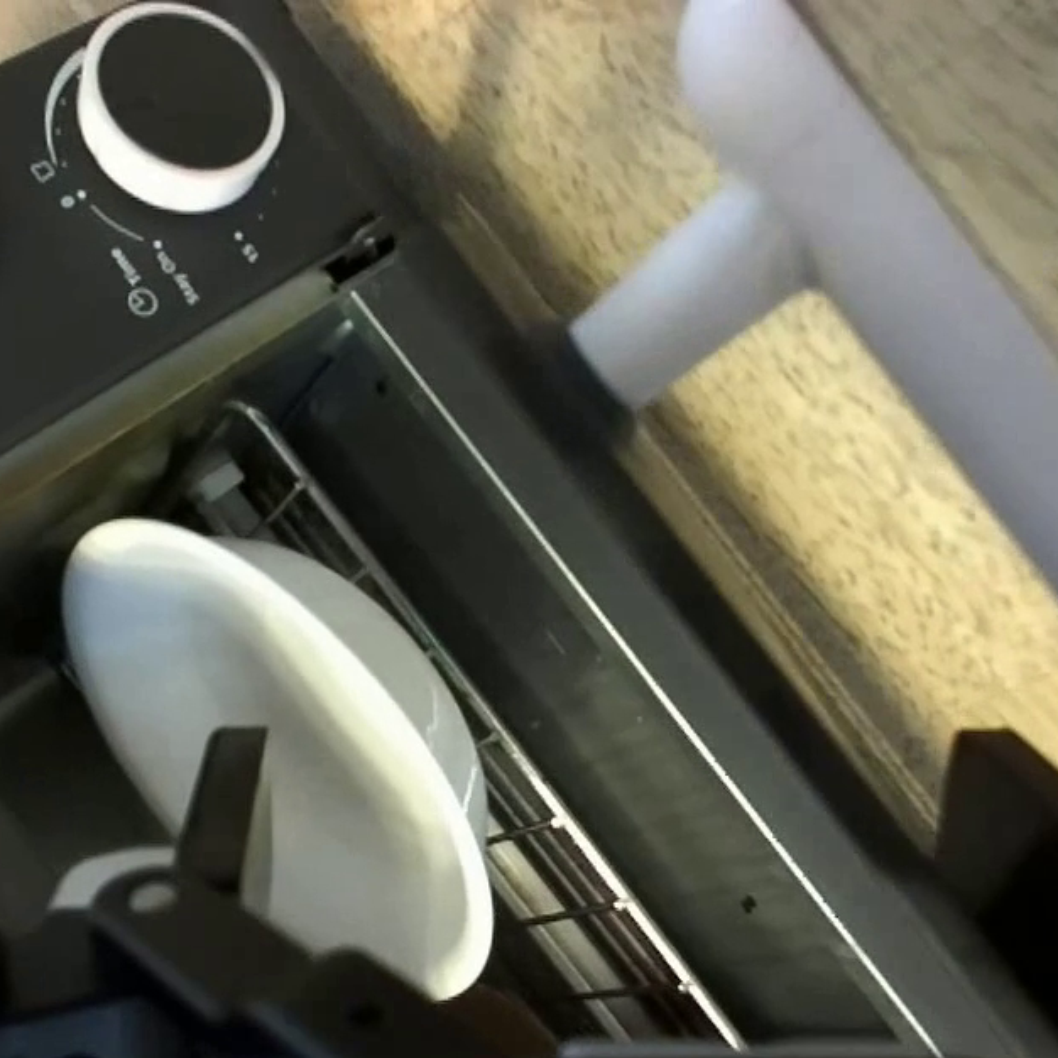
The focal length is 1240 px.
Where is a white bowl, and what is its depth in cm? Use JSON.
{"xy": [205, 653], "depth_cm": 33.0}
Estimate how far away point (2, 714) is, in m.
0.447
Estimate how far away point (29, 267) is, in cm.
25.7
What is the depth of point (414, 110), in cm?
31.1
